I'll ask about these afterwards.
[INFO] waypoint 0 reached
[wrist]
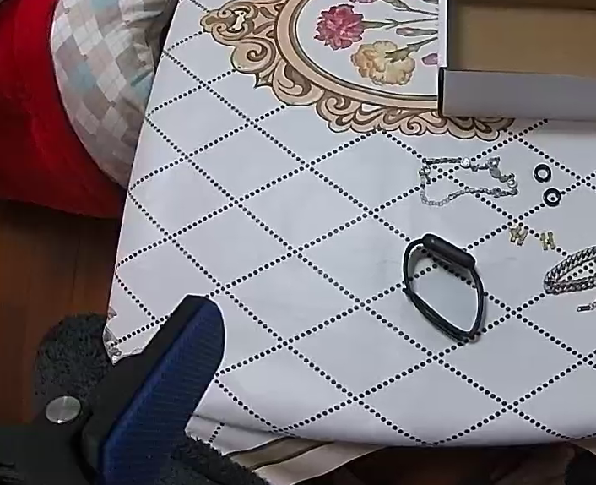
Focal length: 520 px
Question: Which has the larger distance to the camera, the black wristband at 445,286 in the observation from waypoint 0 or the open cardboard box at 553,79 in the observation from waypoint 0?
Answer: The black wristband

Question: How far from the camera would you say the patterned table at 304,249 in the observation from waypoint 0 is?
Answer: 38.5 cm

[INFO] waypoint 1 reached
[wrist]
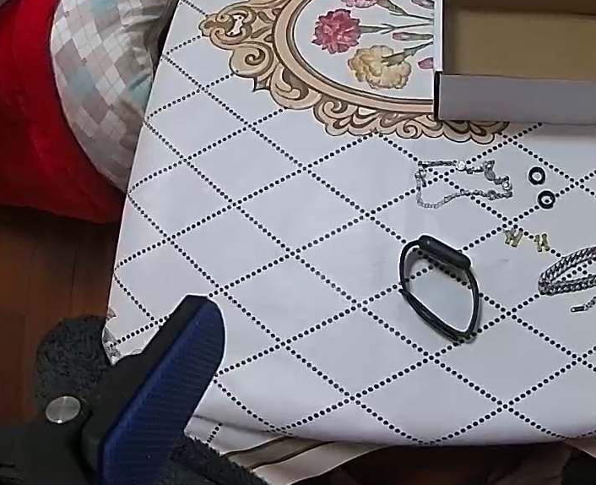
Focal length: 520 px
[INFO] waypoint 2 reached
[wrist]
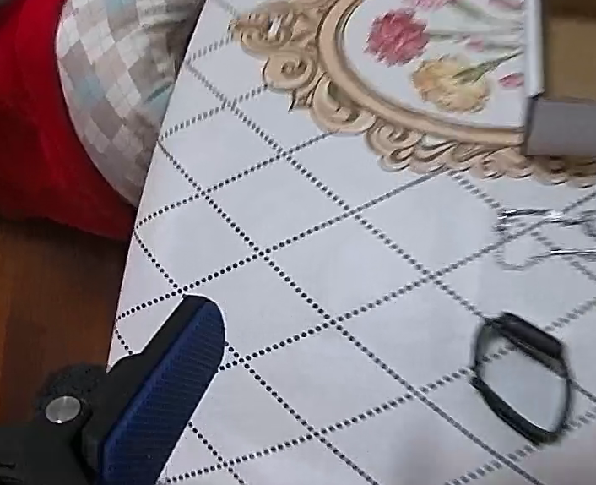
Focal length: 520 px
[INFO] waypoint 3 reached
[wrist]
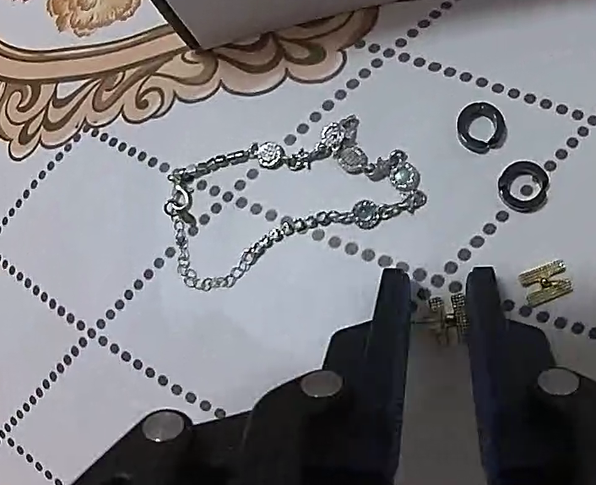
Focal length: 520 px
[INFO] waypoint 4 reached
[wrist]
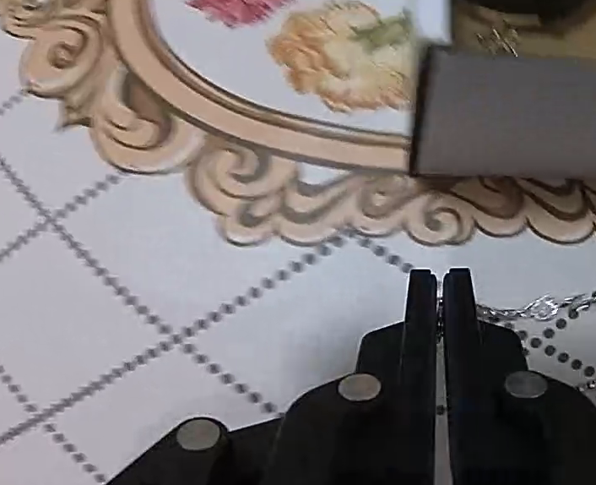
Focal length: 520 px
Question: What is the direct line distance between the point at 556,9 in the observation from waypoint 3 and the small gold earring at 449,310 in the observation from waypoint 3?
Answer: 9.7 cm

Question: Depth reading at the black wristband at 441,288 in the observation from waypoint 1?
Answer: 36.0 cm

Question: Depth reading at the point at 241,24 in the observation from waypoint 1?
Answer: 45.5 cm

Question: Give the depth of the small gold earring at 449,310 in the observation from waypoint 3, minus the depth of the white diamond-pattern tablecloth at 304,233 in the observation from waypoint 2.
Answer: -19.4 cm

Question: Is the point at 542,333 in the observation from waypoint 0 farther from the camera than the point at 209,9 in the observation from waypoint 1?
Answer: No

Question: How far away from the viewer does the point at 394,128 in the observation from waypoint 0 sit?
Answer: 39.0 cm

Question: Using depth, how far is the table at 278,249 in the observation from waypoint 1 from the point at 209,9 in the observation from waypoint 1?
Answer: 25.0 cm

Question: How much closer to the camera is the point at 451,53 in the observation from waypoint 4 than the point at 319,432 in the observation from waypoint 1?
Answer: 27.4 cm

